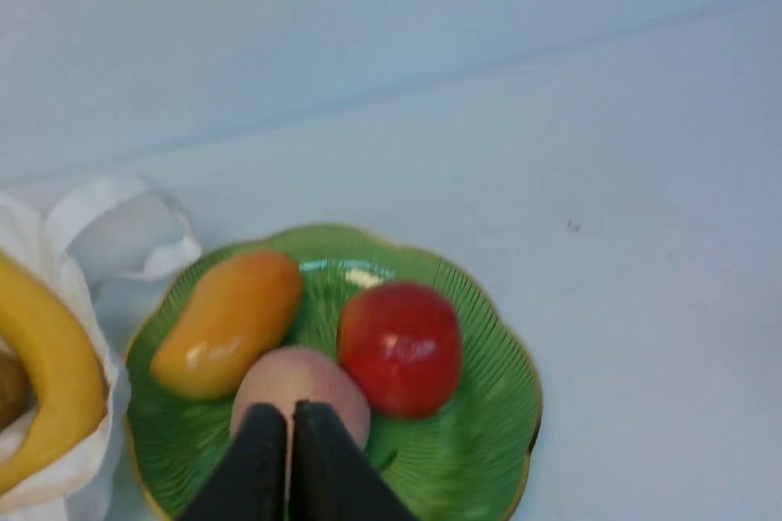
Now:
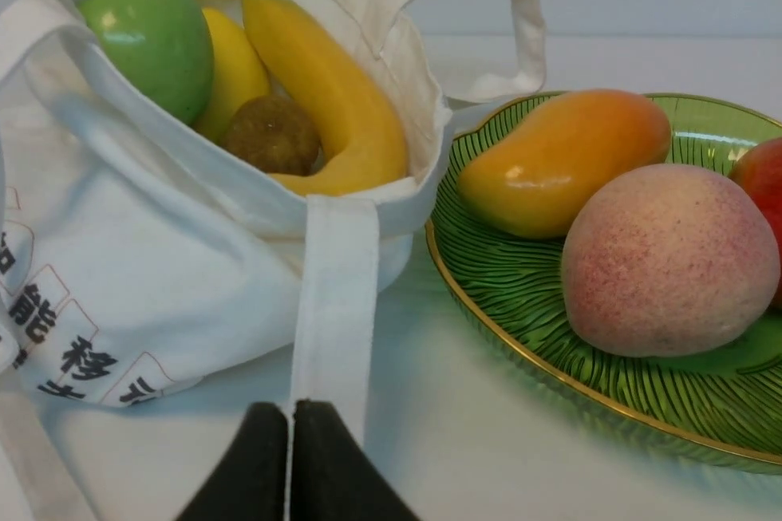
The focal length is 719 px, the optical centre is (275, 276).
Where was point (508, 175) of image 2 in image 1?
[188, 356]
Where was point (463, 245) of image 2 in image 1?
[168, 419]
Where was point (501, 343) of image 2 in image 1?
out of view
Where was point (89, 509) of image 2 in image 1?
out of view
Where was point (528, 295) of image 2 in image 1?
[220, 451]
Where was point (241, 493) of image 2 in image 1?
on the gripper
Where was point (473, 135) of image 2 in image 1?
[157, 314]
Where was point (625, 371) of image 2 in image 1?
hidden
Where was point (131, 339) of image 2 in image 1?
out of view
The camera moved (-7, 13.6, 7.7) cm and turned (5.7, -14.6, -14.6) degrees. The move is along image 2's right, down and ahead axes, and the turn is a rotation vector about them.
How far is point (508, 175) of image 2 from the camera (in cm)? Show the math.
Match in image 1: (188, 356)
Lens distortion: small
With the camera's turn undone = (188, 356) rotated by (-5.7, 14.6, 14.6) degrees = (343, 427)
Shift in y = 427 - 175 = 252 px
Pixels from centre = 427 - 276 = 151 px
Depth = (focal length × move down - pixels from centre × move ahead) / shift = (719 × 13.6 - 151 × 7.7) / 252 = (9778.4 - 1162.7) / 252 = 8615.7 / 252 = 34.2 cm
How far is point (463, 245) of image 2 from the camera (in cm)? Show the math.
Match in image 1: (168, 419)
Lens distortion: small
With the camera's turn undone = (168, 419) rotated by (-5.7, 14.6, 14.6) degrees = (308, 484)
Shift in y = 484 - 245 = 239 px
Pixels from centre = 484 - 276 = 208 px
Depth = (focal length × move down - pixels from centre × move ahead) / shift = (719 × 13.6 - 208 × 7.7) / 239 = (9778.4 - 1601.6) / 239 = 8176.8 / 239 = 34.2 cm
